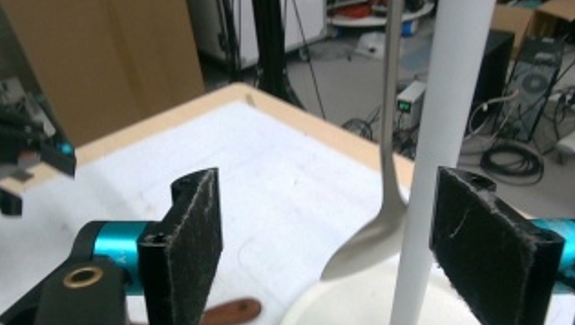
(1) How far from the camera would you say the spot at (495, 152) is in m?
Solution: 1.64 m.
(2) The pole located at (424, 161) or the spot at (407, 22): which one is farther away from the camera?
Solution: The spot at (407, 22).
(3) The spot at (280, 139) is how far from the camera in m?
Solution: 0.64 m.
